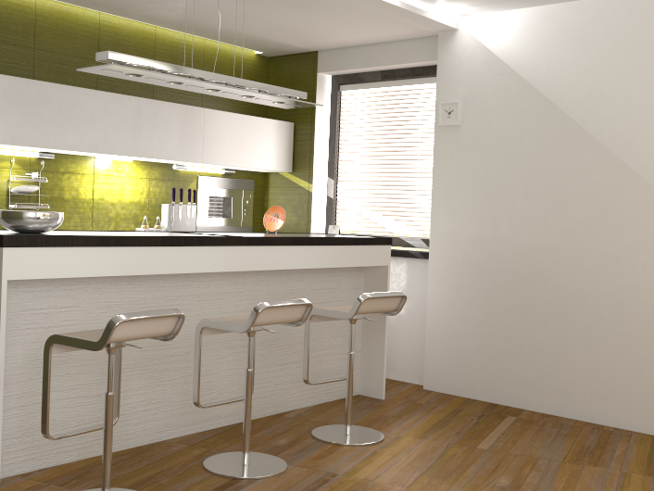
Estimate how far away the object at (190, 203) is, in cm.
652.3
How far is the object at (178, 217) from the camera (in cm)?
650.5
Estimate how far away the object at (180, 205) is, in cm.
645.6
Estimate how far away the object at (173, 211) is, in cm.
639.7
